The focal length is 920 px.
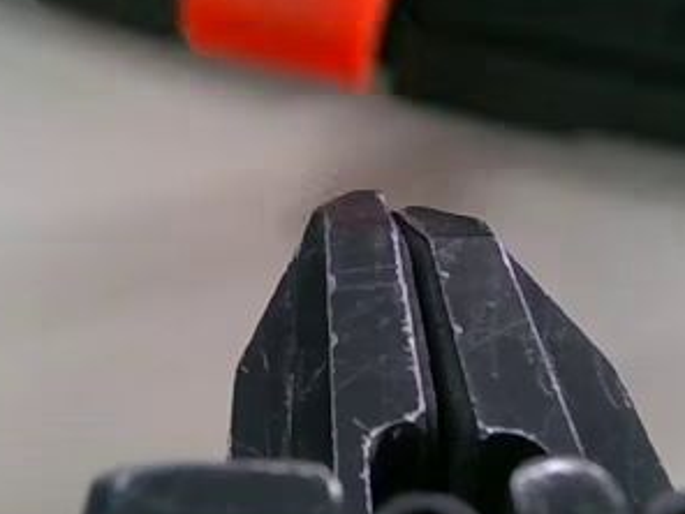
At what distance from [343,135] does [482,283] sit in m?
0.102

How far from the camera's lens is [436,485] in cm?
6.6

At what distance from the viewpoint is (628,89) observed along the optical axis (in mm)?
166

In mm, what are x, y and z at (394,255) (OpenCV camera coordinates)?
(5, 0, 80)

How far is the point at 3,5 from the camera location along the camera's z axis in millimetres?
185

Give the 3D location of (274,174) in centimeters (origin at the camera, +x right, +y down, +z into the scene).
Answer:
(-1.2, -1.6, 16.7)

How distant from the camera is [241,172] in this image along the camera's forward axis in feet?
0.547

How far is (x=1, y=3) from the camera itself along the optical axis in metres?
0.185

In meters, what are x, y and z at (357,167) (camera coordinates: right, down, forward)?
(0.003, -0.017, 0.171)

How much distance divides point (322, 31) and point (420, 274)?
0.226 ft

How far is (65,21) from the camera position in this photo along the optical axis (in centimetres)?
18.4

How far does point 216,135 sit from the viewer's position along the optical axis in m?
0.171

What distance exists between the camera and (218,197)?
0.163 m

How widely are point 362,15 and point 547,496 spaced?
100 mm

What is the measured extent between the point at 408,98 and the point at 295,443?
12.5 cm

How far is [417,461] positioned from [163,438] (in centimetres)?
8.3

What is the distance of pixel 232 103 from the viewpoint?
17.5 centimetres
